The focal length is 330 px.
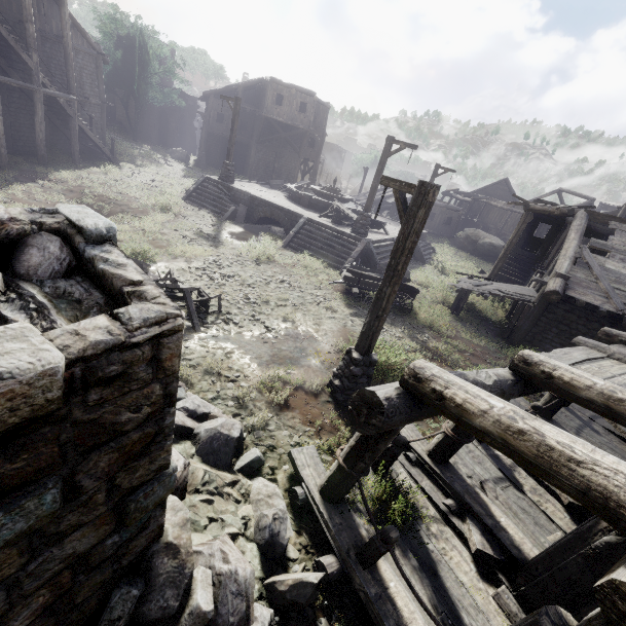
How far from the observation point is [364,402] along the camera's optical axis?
3.79 metres

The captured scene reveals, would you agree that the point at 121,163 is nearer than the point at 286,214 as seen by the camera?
No

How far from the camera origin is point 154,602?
2954 millimetres

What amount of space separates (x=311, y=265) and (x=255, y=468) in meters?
11.1

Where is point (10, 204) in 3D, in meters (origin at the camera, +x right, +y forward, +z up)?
(-12.25, 13.44, 4.43)

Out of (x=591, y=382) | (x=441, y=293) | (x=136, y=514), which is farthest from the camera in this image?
(x=441, y=293)

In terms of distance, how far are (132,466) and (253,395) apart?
4.49m

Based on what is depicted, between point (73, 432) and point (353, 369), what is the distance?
5630mm

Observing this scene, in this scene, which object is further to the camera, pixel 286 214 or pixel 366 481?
pixel 286 214

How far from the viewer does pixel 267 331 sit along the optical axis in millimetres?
9317

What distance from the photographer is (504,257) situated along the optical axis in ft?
57.6

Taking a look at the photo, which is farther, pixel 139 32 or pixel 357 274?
pixel 139 32

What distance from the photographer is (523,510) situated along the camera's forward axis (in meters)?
5.72

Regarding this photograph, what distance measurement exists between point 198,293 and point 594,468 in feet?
29.5

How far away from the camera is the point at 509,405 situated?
2973mm

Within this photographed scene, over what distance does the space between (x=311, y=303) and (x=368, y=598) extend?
28.9 ft

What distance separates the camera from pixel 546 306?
1285 centimetres

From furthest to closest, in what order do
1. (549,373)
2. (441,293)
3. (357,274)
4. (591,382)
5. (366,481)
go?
(441,293)
(357,274)
(366,481)
(549,373)
(591,382)

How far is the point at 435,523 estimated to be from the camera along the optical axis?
5156mm

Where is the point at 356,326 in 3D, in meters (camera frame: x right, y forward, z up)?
(1.47, 11.13, -0.44)

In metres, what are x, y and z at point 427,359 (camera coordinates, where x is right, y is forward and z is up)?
(3.59, 10.31, -1.45)

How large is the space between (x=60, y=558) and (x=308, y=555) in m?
3.27

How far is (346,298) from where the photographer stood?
42.2 ft
